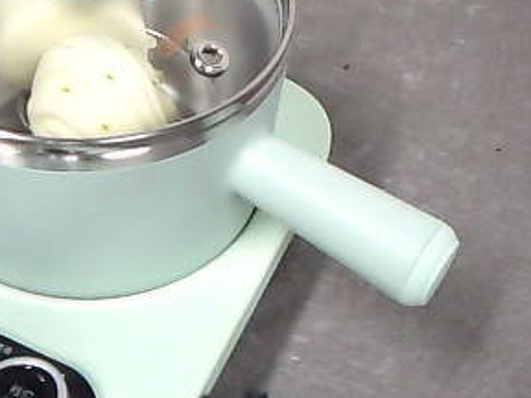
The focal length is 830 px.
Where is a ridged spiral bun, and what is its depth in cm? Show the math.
Location: (100, 89)
Edge pixels: (32, 87), (165, 87)
Span in pixels = 165 − 32 = 133 px
Physical span ≈ 5.0 cm
Distance from the camera = focal length × physical span / span in pixels = 830 × 5.0 / 133 = 31.2 cm
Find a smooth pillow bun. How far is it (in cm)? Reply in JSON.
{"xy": [34, 23], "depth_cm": 32.9}
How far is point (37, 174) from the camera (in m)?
0.273
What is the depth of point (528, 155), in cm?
47.6
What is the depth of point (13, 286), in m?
0.331
